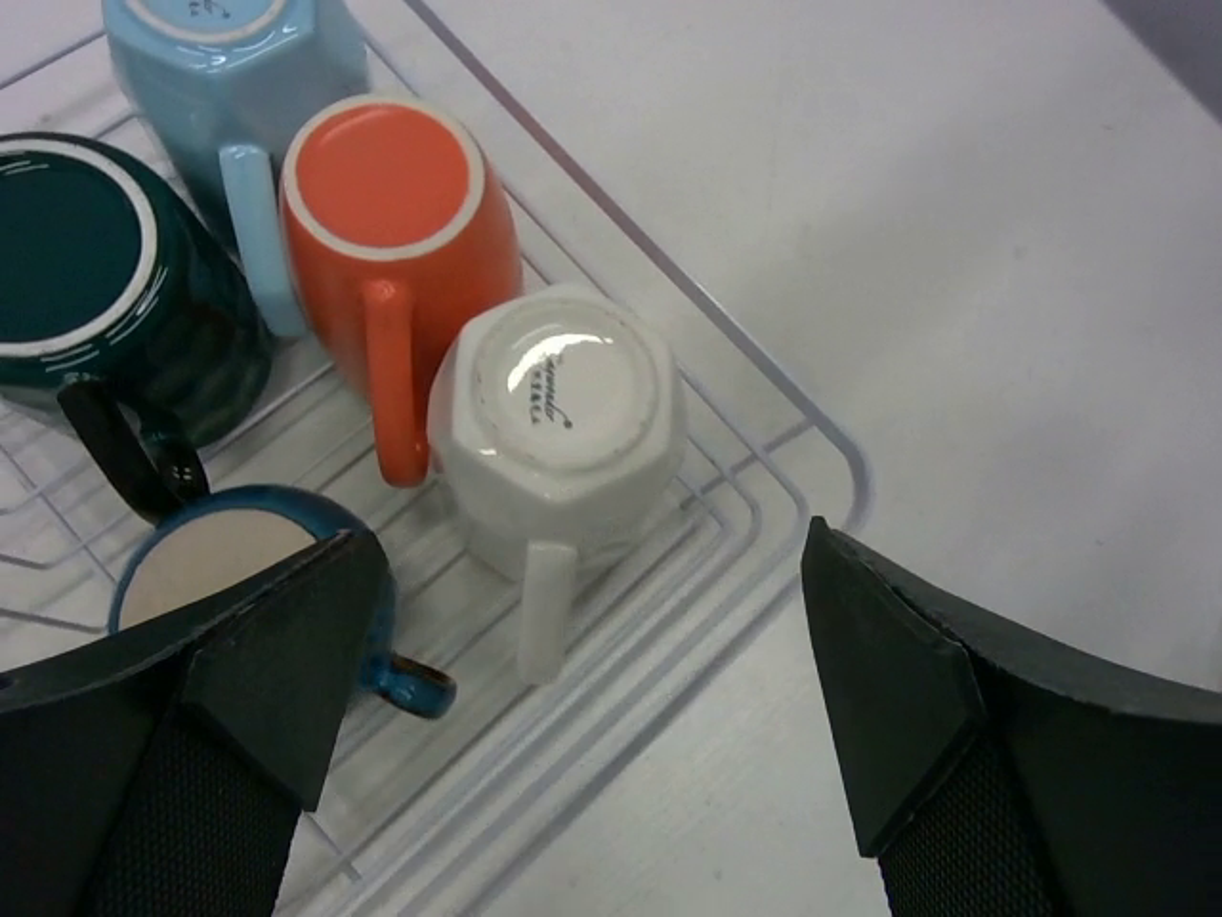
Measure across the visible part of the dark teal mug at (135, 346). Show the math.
Actual span ~ 10.9 cm
Endpoints: (135, 159), (135, 509)
Span in the image = 509 - 159 = 350 px
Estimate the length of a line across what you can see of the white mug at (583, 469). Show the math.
Actual span ~ 7.0 cm
Endpoints: (461, 518), (684, 429)
Span in the image = sqrt((684 - 461)**2 + (518 - 429)**2) = 240 px
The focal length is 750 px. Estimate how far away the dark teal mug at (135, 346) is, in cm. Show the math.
Depth = focal length * actual span / span in the image = 750 * 10.9 / 350 = 23.4 cm
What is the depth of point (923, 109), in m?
0.398
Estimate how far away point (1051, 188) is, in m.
0.399
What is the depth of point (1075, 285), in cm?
38.7
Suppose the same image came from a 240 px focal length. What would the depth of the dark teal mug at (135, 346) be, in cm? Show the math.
Depth = focal length * actual span / span in the image = 240 * 10.9 / 350 = 7.5 cm
